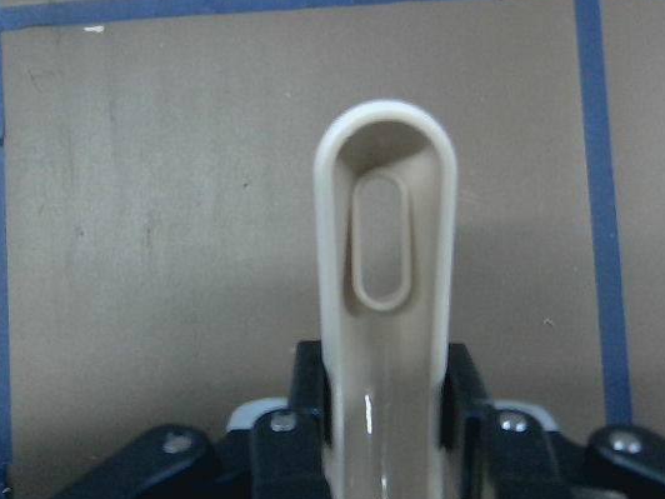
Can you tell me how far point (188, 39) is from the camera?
0.228m

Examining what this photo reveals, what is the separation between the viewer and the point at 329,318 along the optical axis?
5.67 inches

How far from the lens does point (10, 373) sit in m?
0.223

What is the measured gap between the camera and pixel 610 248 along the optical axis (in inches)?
8.44

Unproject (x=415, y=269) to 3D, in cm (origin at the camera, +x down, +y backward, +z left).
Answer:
(0.6, -17.0, -2.5)

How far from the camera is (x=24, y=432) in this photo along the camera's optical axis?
0.724ft

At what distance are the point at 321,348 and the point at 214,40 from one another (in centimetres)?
14.1

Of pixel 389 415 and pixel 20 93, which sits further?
pixel 20 93

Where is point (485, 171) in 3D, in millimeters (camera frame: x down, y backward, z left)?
(-29, -219, -58)

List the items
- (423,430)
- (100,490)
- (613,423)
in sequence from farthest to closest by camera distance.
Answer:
(613,423) → (423,430) → (100,490)

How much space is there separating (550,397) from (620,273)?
0.173 feet

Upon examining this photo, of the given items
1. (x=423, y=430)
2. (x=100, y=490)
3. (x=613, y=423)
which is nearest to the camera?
(x=100, y=490)

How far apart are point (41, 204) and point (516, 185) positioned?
7.23 inches

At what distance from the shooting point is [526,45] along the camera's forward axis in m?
0.221

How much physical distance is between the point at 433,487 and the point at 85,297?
14.6 centimetres

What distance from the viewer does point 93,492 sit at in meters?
0.091

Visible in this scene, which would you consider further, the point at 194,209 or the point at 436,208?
the point at 194,209

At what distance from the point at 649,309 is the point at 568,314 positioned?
0.030m

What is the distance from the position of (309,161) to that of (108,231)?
82 millimetres

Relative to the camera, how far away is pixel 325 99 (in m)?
0.224

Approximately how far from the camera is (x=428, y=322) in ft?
0.517

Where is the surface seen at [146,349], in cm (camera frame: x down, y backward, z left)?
(3.8, -22.0, 7.0)

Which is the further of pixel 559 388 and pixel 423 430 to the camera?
pixel 559 388
